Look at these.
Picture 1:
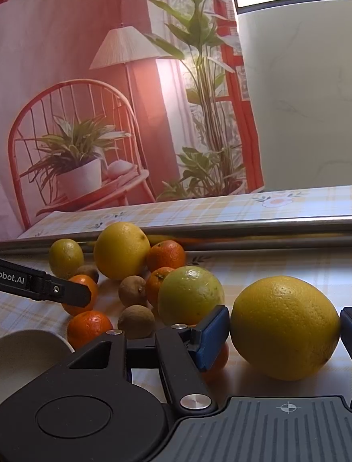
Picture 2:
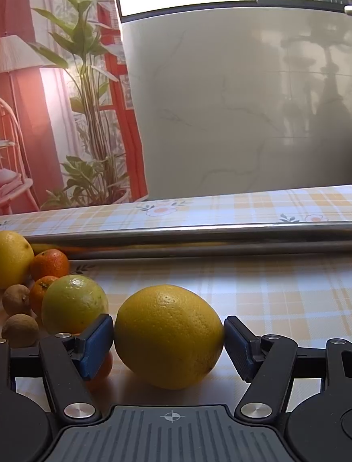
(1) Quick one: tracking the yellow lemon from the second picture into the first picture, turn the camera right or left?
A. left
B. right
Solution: B
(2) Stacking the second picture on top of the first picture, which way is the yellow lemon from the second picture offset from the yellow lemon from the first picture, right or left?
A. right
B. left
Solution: B
